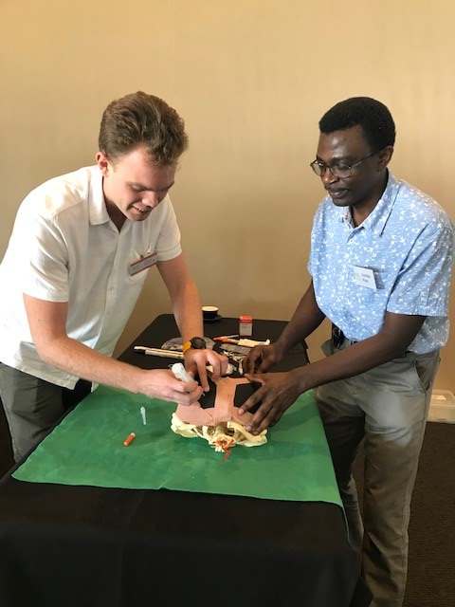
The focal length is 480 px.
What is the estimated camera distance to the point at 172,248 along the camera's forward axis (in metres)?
1.66

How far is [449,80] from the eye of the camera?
2545mm

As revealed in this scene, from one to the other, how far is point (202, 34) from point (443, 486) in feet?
8.73

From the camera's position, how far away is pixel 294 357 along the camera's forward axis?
1887mm

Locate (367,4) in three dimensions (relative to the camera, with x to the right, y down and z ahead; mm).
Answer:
(724, -1549, 2467)

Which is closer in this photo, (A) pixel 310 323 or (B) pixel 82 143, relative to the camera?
(A) pixel 310 323

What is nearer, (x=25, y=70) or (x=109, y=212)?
(x=109, y=212)

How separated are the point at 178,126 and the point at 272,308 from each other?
6.01 feet

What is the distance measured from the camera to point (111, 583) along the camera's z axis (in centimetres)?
91

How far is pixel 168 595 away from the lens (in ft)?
2.98

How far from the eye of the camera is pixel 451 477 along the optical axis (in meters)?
2.47

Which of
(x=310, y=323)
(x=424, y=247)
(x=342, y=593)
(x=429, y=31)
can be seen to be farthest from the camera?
(x=429, y=31)

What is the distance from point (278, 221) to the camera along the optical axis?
279cm

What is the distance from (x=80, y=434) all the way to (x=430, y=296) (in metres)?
0.97

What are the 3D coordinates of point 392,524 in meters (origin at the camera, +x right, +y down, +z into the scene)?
(0.50, 0.67, 1.44)

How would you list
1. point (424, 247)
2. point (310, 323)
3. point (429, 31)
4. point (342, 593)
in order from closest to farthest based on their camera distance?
point (342, 593) < point (424, 247) < point (310, 323) < point (429, 31)

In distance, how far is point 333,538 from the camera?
2.94ft

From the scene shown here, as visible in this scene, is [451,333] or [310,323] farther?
[451,333]

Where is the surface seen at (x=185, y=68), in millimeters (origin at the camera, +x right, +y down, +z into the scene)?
(-231, -1283, 2605)

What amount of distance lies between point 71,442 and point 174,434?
0.26 metres

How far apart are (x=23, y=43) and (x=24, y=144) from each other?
53cm

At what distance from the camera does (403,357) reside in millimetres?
1382

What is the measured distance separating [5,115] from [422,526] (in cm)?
302
